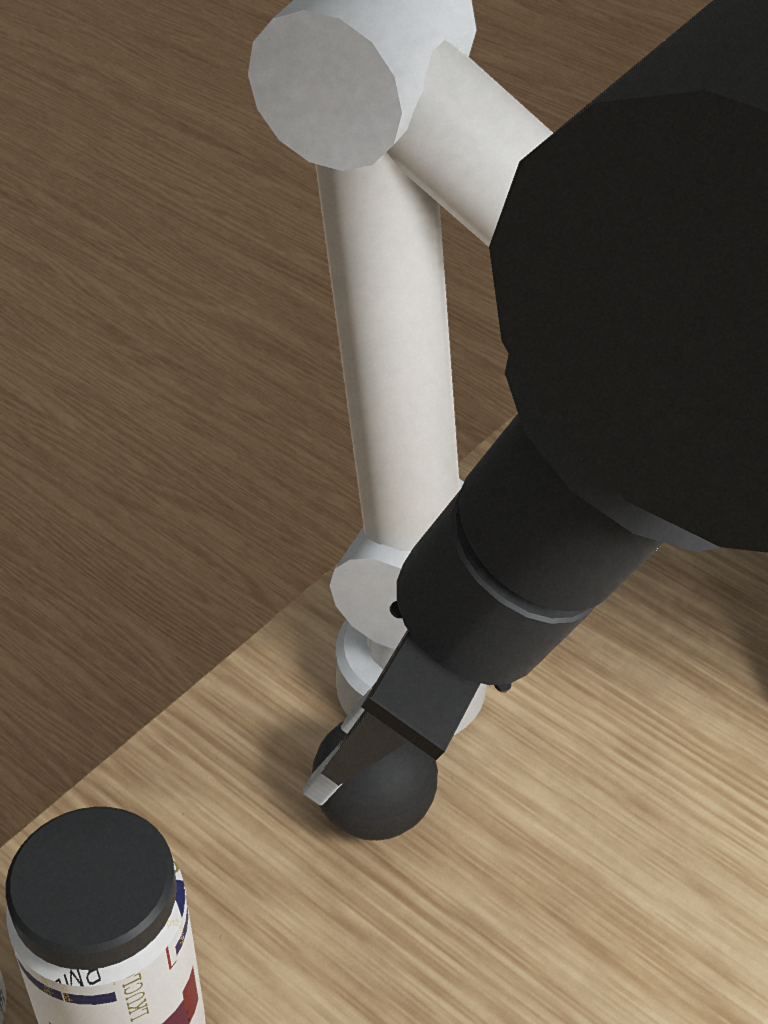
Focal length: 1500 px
the surface at (687, 309) camera range:
27.5 cm.
distance from camera to the jar at (102, 923):
51.5 cm.
the surface at (364, 109) observed depth:
48.9 cm.
the surface at (115, 407) camera range:
188.0 cm.
